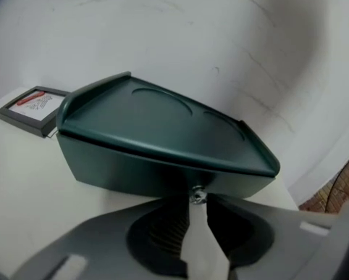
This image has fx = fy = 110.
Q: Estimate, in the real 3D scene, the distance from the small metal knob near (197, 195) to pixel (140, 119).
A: 94 mm
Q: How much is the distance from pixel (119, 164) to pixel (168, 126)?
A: 59 mm
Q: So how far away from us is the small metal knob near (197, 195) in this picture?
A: 100 mm
